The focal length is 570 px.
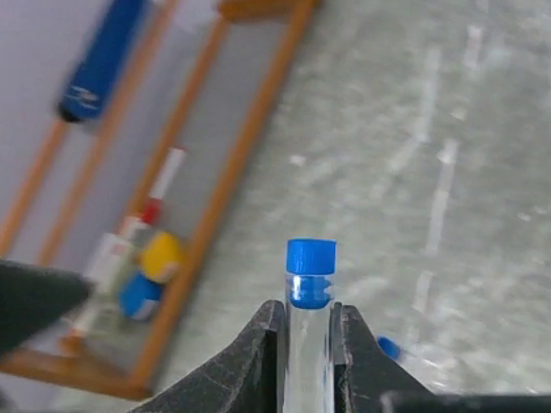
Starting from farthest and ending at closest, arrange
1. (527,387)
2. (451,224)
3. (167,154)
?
(167,154)
(451,224)
(527,387)

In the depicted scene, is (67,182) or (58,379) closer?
(58,379)

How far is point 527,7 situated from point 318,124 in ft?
0.73

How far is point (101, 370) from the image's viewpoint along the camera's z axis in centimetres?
60.9

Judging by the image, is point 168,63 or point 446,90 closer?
point 446,90

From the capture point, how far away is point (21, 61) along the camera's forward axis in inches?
30.00

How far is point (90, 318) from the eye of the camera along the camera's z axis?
64.3 centimetres

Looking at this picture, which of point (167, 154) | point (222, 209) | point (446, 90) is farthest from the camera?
point (167, 154)

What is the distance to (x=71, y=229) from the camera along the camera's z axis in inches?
28.75

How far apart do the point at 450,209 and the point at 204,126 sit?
0.39 meters

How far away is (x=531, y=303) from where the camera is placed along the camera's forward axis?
34.7 centimetres

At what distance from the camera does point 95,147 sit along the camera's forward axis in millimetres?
531

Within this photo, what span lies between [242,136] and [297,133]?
0.07 meters

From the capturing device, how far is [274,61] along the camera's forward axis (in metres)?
0.66

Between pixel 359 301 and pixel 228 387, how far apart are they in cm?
37.1

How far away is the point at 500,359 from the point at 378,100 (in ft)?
0.91

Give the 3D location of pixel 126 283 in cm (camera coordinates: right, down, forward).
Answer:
(-16.3, 8.6, 64.7)

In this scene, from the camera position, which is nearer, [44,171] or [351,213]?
[351,213]

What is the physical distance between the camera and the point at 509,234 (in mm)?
380

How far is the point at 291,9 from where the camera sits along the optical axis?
686mm

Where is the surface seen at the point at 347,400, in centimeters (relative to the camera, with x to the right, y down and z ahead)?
(1.1, 2.9, 8.3)

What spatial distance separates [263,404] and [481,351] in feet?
0.98

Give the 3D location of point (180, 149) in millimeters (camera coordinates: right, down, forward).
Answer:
(-116, -70, 735)
